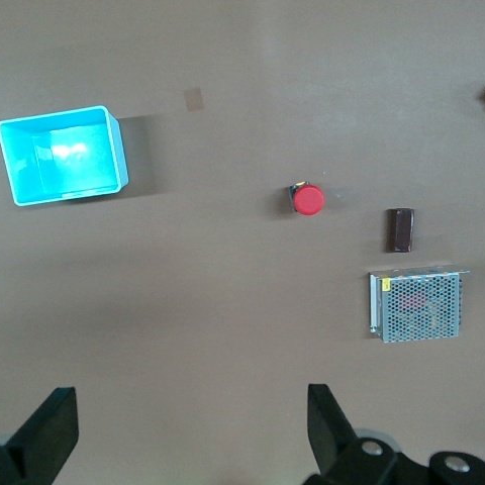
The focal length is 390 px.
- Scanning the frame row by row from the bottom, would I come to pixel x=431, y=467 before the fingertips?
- Yes.
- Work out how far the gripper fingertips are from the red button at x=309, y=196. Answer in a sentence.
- The distance separating the red button at x=309, y=196 from the fingertips is 15.0in.
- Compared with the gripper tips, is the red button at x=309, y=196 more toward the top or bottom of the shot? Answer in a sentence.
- The red button at x=309, y=196 is nearer the top of the shot than the gripper tips.
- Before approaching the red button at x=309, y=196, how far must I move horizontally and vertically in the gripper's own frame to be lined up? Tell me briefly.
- Move 4.9in right and 3.8in up.
